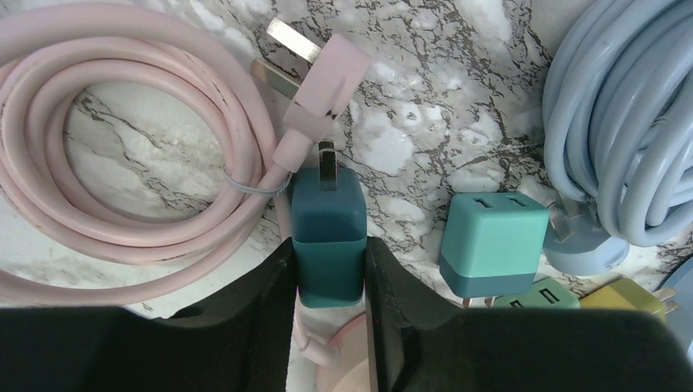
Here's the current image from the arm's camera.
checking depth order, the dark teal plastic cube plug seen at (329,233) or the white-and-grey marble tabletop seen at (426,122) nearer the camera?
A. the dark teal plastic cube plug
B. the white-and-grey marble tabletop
A

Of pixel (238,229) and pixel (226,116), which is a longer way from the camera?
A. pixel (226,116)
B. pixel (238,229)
B

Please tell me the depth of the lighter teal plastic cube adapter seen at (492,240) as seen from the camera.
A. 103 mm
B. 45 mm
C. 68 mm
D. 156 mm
D

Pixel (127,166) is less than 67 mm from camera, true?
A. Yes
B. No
B

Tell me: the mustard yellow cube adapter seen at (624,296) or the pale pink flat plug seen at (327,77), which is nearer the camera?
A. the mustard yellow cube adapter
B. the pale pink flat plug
B

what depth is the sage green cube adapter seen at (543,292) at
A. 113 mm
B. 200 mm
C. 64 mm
B

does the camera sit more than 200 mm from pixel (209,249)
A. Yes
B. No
B

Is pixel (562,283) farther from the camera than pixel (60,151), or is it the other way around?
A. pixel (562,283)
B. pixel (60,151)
A

